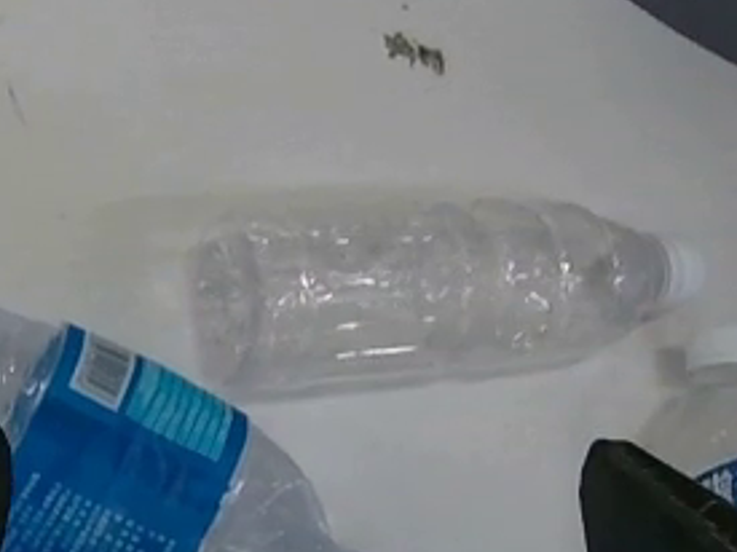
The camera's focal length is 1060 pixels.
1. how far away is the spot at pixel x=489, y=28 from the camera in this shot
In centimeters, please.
approximately 48.3 centimetres
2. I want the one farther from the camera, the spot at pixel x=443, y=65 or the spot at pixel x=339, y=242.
the spot at pixel x=443, y=65
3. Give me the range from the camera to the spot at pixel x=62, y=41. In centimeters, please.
approximately 38.2 centimetres
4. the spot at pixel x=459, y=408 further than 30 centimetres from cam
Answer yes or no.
yes
